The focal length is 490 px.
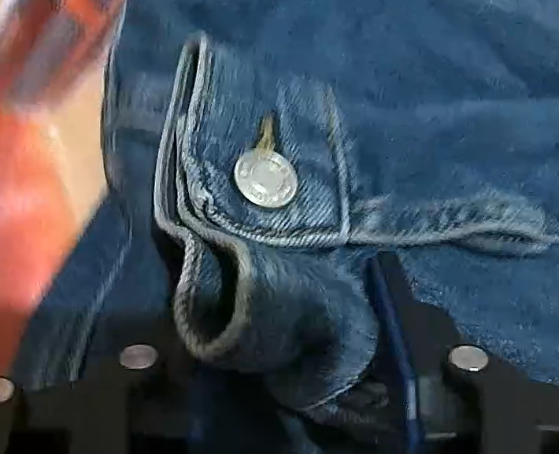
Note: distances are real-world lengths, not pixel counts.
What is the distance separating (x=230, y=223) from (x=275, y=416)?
0.052 meters

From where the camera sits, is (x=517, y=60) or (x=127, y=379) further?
(x=517, y=60)

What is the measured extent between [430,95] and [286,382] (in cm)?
10.4

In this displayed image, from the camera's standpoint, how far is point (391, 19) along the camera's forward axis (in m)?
0.161

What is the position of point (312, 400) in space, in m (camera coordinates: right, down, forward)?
(0.007, 0.041, 0.109)

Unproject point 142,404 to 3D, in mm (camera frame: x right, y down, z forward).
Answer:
(-23, 31, 76)

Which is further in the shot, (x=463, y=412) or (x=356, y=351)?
(x=356, y=351)

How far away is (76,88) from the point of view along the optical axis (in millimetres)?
159

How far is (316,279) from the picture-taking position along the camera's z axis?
106 millimetres

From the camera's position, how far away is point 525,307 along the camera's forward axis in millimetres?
136

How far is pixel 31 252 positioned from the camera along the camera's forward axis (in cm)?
13.5

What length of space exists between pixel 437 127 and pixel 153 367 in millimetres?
113

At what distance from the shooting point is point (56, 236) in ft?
0.457

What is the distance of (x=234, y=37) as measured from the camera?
0.460ft

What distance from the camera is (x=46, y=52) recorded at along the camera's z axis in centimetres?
15.9

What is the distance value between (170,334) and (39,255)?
6.8 centimetres

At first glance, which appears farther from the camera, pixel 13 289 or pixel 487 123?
pixel 487 123

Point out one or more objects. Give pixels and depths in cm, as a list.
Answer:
- sleeve cuff (263, 182): 11.9 cm
- blue denim jacket (460, 79): 15.8 cm
